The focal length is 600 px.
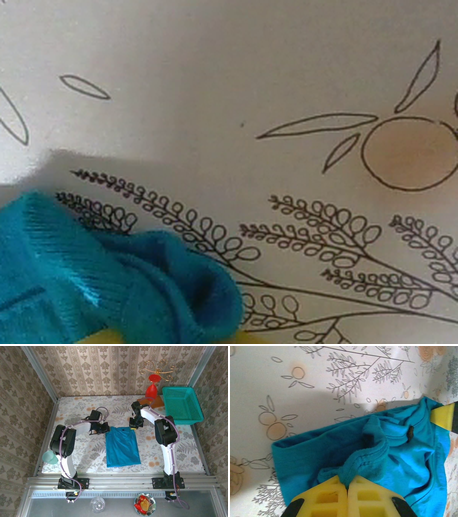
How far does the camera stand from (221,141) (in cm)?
8.0

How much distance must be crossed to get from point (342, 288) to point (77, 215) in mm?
41

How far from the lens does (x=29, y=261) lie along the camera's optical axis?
0.285ft

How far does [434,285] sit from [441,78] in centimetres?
3.0

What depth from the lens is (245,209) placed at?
85 millimetres

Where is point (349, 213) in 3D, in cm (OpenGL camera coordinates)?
(1.6, -0.5, -8.3)

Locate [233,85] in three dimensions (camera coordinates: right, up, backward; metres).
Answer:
(0.000, 0.011, -0.075)

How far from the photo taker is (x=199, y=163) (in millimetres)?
82

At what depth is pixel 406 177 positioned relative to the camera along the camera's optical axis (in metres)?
0.079

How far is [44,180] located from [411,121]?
52 millimetres

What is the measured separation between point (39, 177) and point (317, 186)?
0.040 m

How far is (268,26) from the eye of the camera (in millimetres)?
71

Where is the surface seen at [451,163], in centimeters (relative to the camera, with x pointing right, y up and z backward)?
(2.7, 0.1, -7.7)

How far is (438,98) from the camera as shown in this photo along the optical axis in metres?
0.073

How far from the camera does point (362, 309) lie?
0.297ft

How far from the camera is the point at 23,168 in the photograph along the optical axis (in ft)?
0.285
